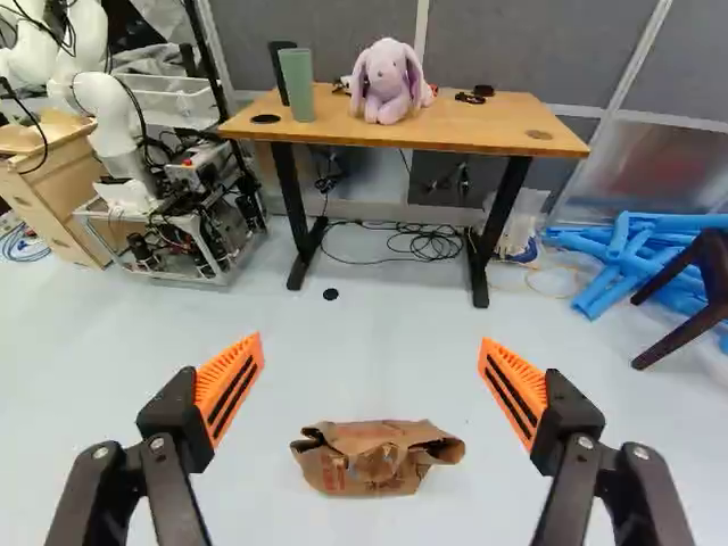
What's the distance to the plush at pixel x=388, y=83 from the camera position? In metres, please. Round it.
0.77 m

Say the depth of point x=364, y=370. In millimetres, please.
1026 mm

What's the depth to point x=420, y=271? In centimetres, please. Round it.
140 cm

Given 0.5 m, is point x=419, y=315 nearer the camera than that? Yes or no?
No

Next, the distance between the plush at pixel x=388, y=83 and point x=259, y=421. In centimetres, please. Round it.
112 cm

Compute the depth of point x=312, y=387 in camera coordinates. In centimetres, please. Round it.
97 cm

